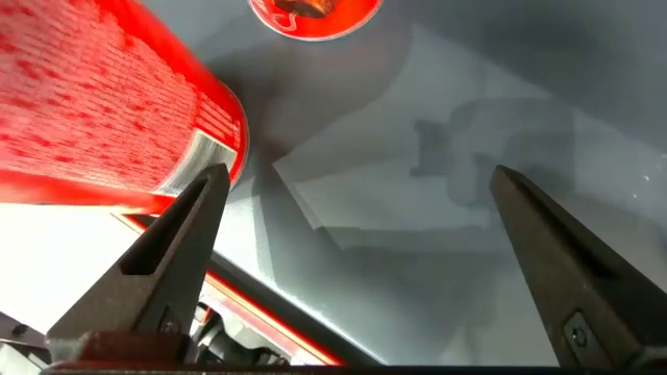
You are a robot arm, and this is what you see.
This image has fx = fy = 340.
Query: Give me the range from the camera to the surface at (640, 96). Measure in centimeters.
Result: 14.8cm
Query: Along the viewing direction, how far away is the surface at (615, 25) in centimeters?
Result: 15.4cm
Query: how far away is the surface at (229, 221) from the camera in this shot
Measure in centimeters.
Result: 15.3cm
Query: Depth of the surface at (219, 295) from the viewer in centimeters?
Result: 14.9cm
